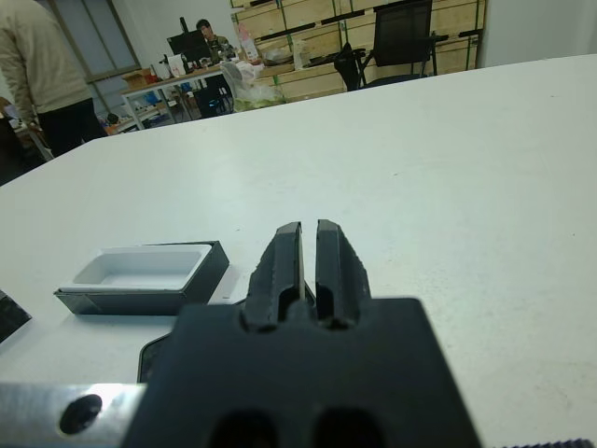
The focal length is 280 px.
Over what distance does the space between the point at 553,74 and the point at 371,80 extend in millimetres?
1943

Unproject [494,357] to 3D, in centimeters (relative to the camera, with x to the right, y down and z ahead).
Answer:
(7.9, 5.0, 11.6)

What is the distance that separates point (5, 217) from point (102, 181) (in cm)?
15.1

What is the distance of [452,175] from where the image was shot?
0.228m

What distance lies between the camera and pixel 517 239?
16.0cm

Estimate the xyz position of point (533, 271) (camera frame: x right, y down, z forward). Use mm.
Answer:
(115, 16, 141)

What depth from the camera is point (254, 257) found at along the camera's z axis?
0.199 m

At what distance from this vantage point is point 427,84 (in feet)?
1.685

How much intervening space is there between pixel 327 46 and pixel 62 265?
2.663 meters

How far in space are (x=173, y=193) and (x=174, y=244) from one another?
0.167m

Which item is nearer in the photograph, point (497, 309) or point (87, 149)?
point (497, 309)

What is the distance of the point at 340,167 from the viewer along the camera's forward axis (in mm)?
288

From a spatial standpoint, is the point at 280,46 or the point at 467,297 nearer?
the point at 467,297

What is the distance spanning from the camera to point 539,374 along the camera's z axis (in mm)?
107

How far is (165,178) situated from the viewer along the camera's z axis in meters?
0.386

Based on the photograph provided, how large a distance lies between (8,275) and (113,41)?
5156 mm

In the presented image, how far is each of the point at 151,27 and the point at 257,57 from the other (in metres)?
2.195

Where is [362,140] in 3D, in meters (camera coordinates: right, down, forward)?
(0.066, -0.121, 0.337)

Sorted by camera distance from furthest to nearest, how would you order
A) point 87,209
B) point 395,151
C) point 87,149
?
point 87,149, point 87,209, point 395,151

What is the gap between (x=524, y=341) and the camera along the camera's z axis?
0.118 m

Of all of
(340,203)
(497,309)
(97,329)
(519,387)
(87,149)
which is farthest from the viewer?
(87,149)

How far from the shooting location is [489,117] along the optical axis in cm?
31.2

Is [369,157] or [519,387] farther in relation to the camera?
[369,157]
